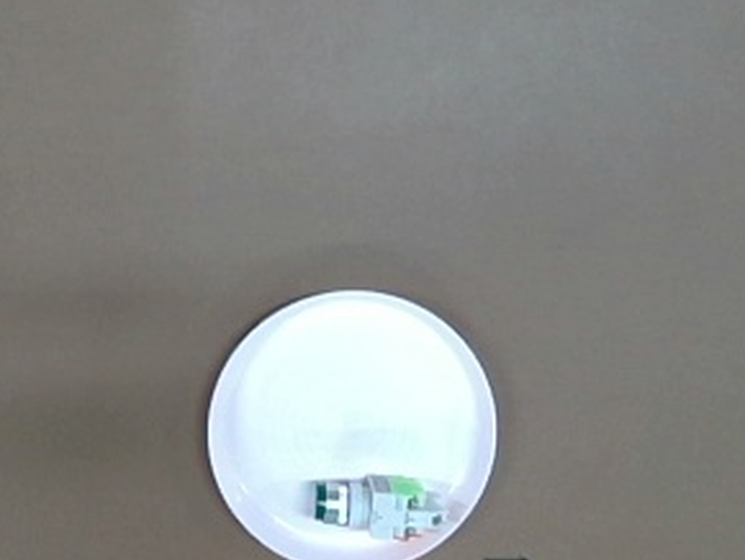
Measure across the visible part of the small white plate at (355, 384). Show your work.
True size ≈ 18.3 cm
Opposite edges: (209, 431), (494, 431)
Apparent size = 494 − 209 = 285 px
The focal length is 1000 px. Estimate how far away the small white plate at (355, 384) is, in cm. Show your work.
Distance from the camera = focal length × true size ÷ apparent size = 1000 × 18.3 ÷ 285 = 64.2 cm
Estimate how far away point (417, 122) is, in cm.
63.3
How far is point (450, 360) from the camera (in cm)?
63.8
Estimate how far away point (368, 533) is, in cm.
64.3
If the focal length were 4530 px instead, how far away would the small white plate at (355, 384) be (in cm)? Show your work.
Distance from the camera = focal length × true size ÷ apparent size = 4530 × 18.3 ÷ 285 = 290.9 cm
